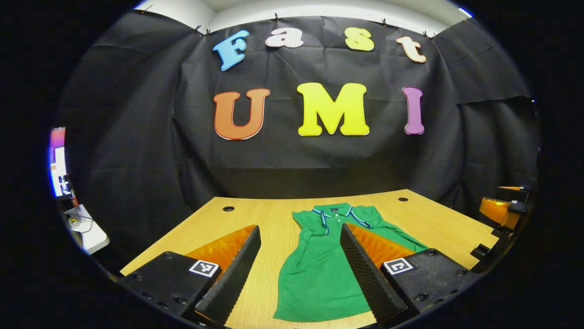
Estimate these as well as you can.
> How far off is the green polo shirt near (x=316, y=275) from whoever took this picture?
28.5cm
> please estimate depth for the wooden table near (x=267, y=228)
50.3cm
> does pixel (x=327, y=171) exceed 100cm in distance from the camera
nope
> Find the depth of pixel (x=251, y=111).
75.5cm
